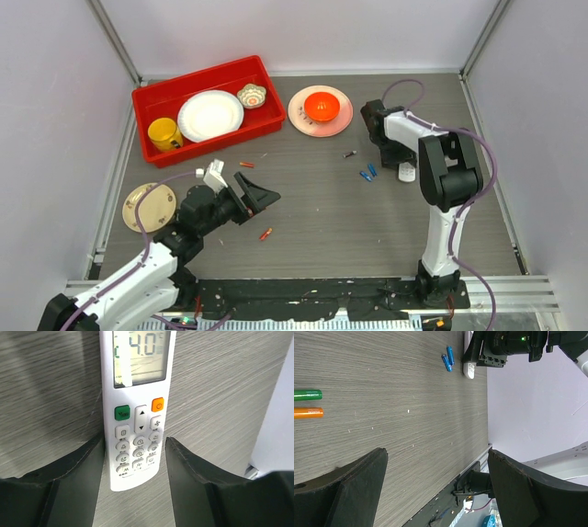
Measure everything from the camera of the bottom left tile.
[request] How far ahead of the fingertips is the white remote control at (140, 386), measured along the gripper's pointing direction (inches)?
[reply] 0.4 in
